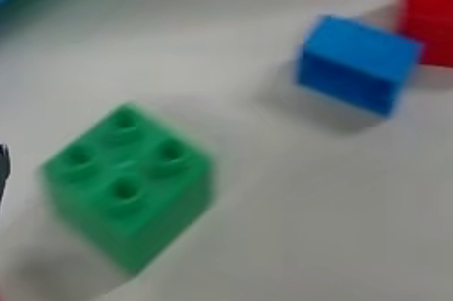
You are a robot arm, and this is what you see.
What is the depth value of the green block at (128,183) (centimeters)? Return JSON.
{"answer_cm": 17.2}
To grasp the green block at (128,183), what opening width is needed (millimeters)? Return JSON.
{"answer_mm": 34}
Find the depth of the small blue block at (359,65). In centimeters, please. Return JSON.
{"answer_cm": 20.2}
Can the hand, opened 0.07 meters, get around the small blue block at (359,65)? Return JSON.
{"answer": true}
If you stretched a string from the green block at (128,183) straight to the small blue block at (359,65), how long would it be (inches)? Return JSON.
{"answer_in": 3.1}
